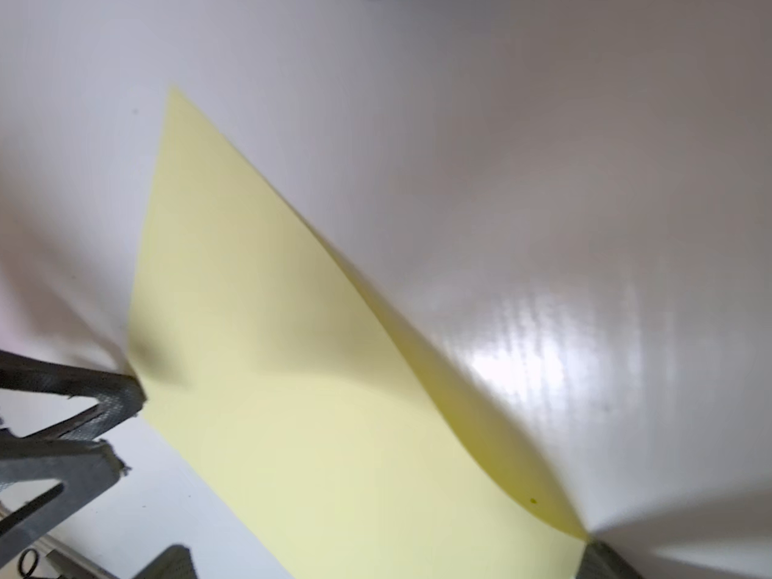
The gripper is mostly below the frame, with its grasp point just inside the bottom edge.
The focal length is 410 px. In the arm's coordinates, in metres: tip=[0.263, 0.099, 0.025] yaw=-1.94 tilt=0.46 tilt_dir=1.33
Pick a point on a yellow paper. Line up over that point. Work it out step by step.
Yellow paper: at (290, 400)
Going straight down, the gripper lands at: (420, 498)
Offset right in the image: about -0.041 m
Offset up in the image: about 0.017 m
Image right, in the arm's axes = (cos(yaw), sin(yaw)) = (cos(-1.94), sin(-1.94)) = (-0.361, -0.933)
Image up, in the arm's axes = (-sin(yaw), cos(yaw)) = (0.933, -0.361)
Move = offset right * image right + offset up * image up = -0.041 * (-0.361, -0.933) + 0.017 * (0.933, -0.361) = (0.031, 0.032) m
Goal = tip + move = (0.263, 0.099) + (0.031, 0.032) = (0.294, 0.131) m
Distance to move = sqrt(0.031^2 + 0.032^2) = 0.045 m
Lined up before moving (within 0.02 m)? 0.045 >= 0.02, so no
